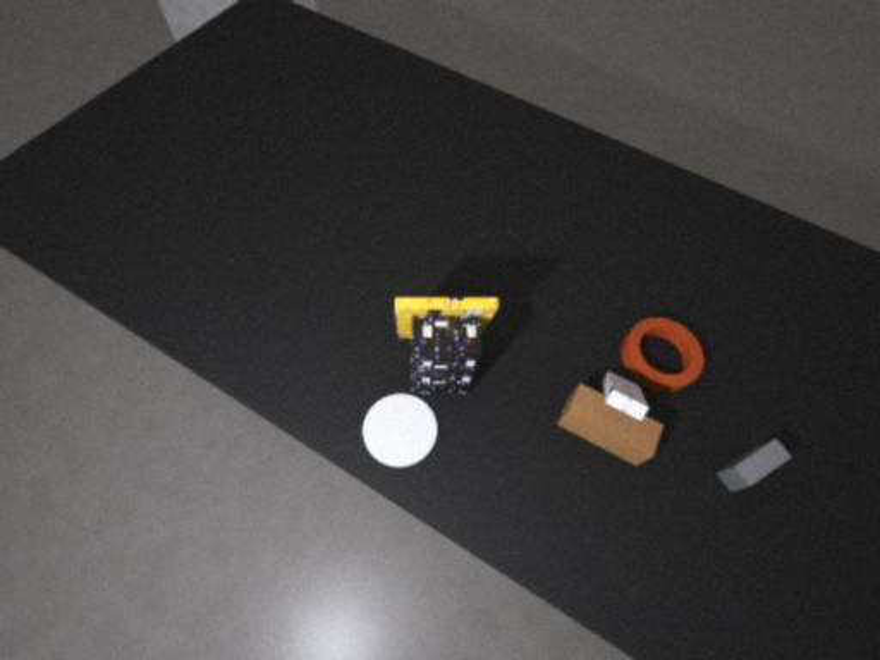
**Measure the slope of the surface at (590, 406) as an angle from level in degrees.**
0 deg

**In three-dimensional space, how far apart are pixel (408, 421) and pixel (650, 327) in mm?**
384 millimeters

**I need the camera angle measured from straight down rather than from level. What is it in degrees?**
28 deg

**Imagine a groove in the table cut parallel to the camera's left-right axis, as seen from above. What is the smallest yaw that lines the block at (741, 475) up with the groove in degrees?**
29 deg

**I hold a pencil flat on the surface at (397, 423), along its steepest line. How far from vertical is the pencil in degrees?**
90 deg

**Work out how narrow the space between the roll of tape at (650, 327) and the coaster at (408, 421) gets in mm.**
294 millimeters

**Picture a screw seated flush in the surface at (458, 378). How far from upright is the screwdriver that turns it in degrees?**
90 deg

